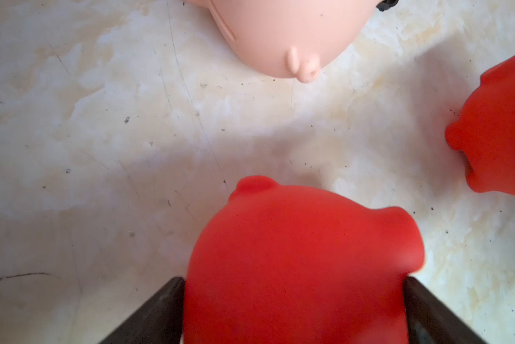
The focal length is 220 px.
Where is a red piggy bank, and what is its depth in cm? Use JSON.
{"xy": [302, 262], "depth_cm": 7.8}
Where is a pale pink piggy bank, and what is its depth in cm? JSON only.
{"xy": [291, 14], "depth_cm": 10.5}
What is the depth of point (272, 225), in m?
0.09
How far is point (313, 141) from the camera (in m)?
0.18
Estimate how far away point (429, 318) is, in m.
0.07
